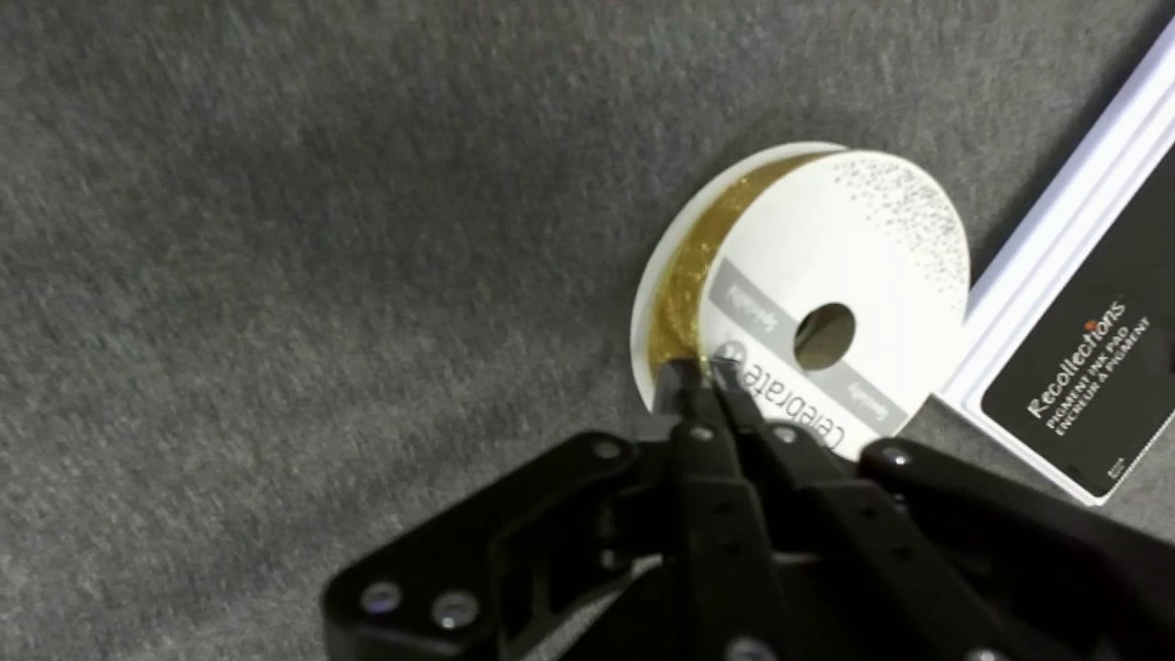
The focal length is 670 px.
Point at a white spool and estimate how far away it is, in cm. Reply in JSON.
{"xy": [809, 274], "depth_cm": 17.4}
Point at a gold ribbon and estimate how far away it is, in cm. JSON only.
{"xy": [686, 281], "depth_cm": 17.1}
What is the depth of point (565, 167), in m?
0.172
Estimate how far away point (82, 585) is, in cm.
17.2
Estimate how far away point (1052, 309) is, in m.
0.228
